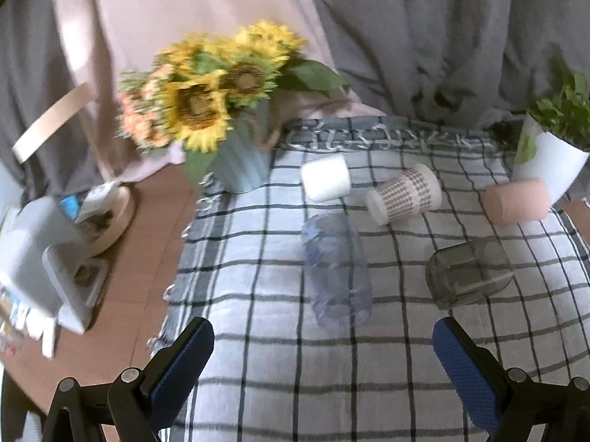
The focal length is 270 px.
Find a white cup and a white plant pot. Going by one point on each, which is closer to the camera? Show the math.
White cup: pixel (325, 177), depth ≈ 37.6 cm
White plant pot: pixel (544, 157), depth ≈ 31.2 cm
Depths: 31.2 < 37.6
Closer to the camera: white plant pot
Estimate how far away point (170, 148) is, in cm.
52.1
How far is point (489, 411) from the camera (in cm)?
5.7
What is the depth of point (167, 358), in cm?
7.2
